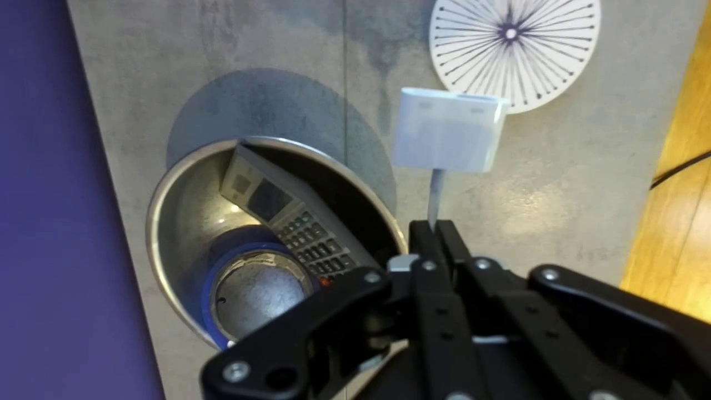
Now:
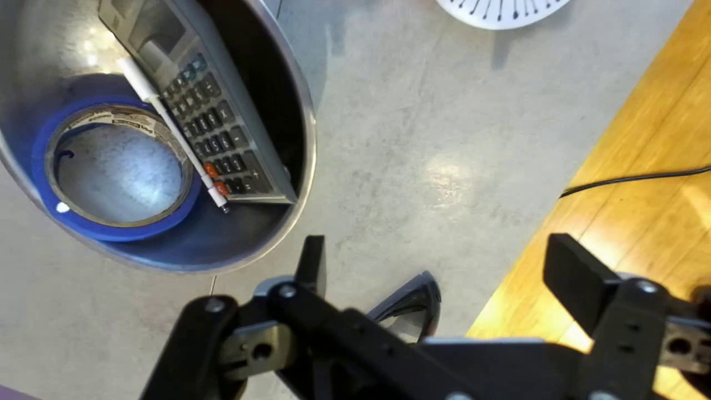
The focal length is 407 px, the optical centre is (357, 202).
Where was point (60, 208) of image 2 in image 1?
[229, 345]
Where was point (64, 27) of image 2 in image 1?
[201, 209]
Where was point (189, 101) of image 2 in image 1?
[301, 240]
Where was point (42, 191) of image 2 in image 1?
[214, 336]
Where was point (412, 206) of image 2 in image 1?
hidden
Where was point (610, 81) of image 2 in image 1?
[646, 119]
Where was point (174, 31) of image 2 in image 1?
[283, 199]
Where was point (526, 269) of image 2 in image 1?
[642, 270]
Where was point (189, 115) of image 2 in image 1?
[301, 248]
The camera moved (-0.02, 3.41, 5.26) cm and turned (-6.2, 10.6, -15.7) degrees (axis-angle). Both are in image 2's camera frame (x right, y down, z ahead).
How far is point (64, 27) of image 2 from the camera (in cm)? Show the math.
Match in image 1: (201, 209)
Lens distortion: small
Without the rotation = (201, 209) rotated by (6.2, -10.6, 15.7) degrees = (116, 106)
Parallax in y = 106 − 27 = 79 px
Pixels from centre = 106 − 202 = -96 px
Depth = (focal length × move down − pixels from centre × move ahead) / parallax = (407 × 3.41 − (-96) × 5.26) / 79 = (1387.87 − (-504.96)) / 79 = 1892.83 / 79 = 24.0 cm
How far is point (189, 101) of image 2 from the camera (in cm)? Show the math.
Match in image 1: (301, 240)
Lens distortion: small
Without the rotation = (301, 240) rotated by (6.2, -10.6, 15.7) degrees = (220, 169)
Parallax in y = 169 − 101 = 68 px
Pixels from centre = 169 − 202 = -33 px
Depth = (focal length × move down − pixels from centre × move ahead) / parallax = (407 × 3.41 − (-33) × 5.26) / 68 = (1387.87 − (-173.58)) / 68 = 1561.45 / 68 = 23.0 cm
